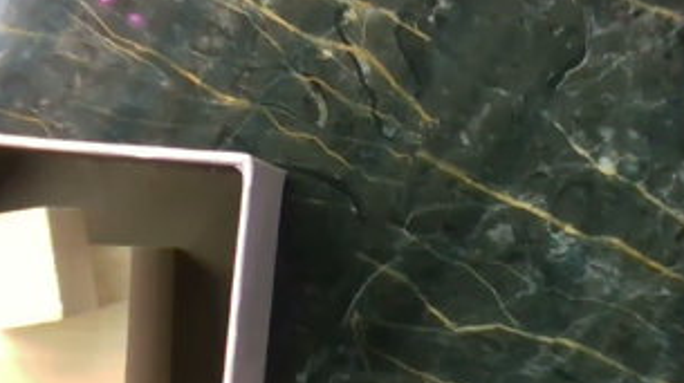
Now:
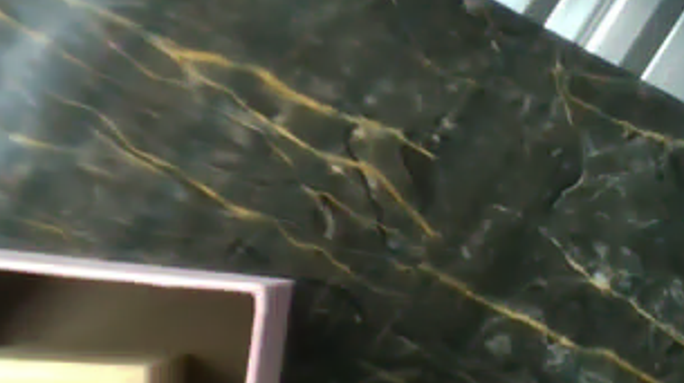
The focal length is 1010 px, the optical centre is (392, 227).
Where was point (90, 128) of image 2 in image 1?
[67, 13]
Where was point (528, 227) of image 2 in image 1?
[529, 111]
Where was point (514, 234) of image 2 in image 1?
[515, 118]
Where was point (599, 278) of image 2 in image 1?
[605, 163]
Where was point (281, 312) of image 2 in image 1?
[272, 196]
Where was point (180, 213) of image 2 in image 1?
[164, 102]
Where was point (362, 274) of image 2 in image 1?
[356, 163]
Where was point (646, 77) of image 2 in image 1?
out of view
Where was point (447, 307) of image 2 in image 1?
[446, 196]
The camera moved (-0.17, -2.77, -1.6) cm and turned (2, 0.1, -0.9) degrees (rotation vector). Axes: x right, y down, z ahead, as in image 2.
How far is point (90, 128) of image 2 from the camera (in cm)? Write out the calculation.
In image 1: (67, 13)
Lens distortion: small
With the camera's turn undone = (67, 13) rotated by (-2, -0.1, 0.9) degrees = (70, 44)
Disparity in y = 44 - 128 = -84 px
Pixels from centre = 44 - 227 = -183 px
Depth = (focal length * move down - pixels from centre * move ahead) / disparity = (1010 * (-2.77) - (-183) * (-1.6)) / (-84) = (-2797.7 - 292.8) / (-84) = -3090.5 / (-84) = 36.8 cm
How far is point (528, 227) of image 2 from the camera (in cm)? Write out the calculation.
In image 1: (529, 111)
Lens distortion: small
With the camera's turn undone = (529, 111) rotated by (-2, -0.1, 0.9) degrees = (528, 149)
Disparity in y = 149 - 227 = -78 px
Pixels from centre = 149 - 227 = -78 px
Depth = (focal length * move down - pixels from centre * move ahead) / disparity = (1010 * (-2.77) - (-78) * (-1.6)) / (-78) = (-2797.7 - 124.8) / (-78) = -2922.5 / (-78) = 37.5 cm
